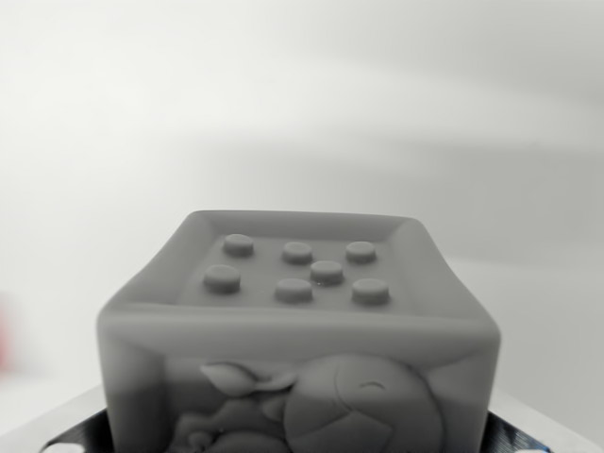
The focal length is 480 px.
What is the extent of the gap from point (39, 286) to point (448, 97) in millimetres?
229

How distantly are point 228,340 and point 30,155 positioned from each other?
0.698 feet

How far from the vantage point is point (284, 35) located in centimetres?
22.0

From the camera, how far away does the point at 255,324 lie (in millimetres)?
69

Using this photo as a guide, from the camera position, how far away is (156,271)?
0.265 ft

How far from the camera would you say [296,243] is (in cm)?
9.4

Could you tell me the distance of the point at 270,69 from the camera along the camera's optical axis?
22.4cm

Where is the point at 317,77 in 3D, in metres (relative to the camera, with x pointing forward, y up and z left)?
(0.225, 0.071, -0.004)

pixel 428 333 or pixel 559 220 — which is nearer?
pixel 428 333

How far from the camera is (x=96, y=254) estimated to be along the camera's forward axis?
24.8 centimetres

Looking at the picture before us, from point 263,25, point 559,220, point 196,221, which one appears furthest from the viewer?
point 559,220

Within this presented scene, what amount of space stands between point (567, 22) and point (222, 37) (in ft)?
0.516

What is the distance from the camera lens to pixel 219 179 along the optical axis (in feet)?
0.779

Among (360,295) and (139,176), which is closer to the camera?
(360,295)

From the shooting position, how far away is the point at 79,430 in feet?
0.259

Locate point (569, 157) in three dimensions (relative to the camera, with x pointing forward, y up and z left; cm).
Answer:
(23.5, 3.5, -12.7)

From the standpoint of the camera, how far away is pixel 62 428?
3.05 inches

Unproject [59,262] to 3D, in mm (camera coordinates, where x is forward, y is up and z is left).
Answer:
(249, -18, 129)

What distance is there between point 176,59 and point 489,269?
187mm

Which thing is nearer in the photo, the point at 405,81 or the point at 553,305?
the point at 405,81

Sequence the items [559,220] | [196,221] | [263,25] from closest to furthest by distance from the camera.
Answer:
[196,221], [263,25], [559,220]

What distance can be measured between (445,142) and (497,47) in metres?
0.048

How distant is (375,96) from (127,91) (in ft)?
0.382
